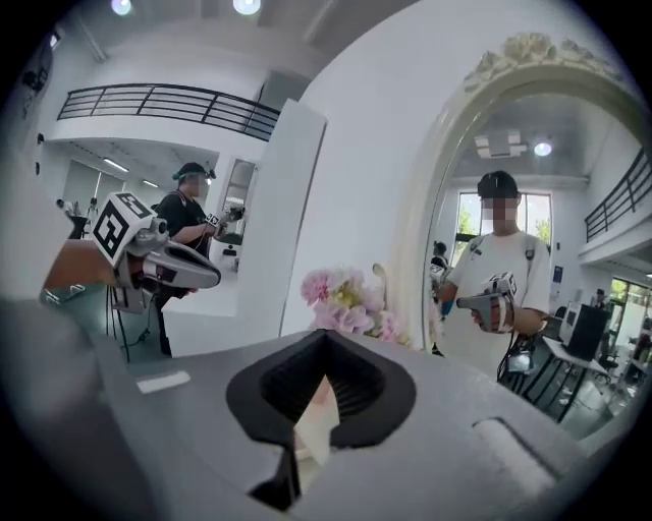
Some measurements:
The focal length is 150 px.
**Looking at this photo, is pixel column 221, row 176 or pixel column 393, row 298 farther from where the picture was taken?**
pixel column 221, row 176

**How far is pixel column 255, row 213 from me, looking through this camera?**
25.3 in

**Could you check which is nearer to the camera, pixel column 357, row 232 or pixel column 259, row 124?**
pixel column 357, row 232

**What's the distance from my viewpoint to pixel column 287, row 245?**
29.6 in

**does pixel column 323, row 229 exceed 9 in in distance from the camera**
yep

